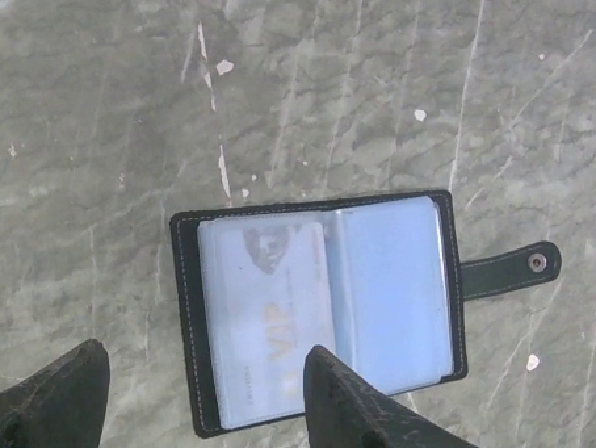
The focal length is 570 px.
- Measure the white VIP credit card at column 263, row 252 for me, longest side.
- 0.095 meters.
- Find the distance between the white VIP credit card at column 263, row 252 and the card holder at column 320, row 248.
- 0.031 meters.
- How far does the card holder at column 320, row 248 lie from the point of view of this shot?
- 0.275 meters.
